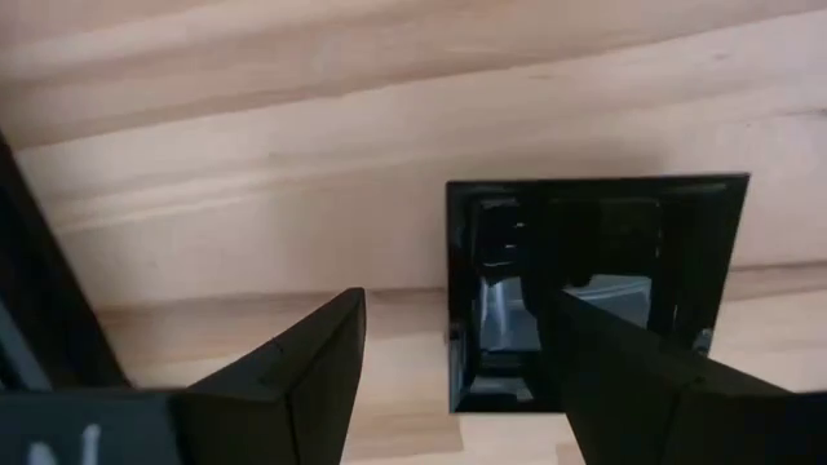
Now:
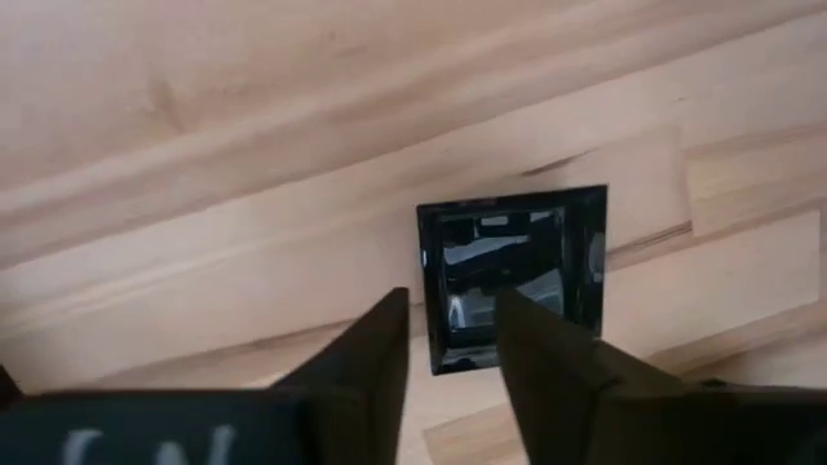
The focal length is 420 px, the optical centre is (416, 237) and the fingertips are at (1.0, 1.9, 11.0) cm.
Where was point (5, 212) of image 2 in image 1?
[93, 58]
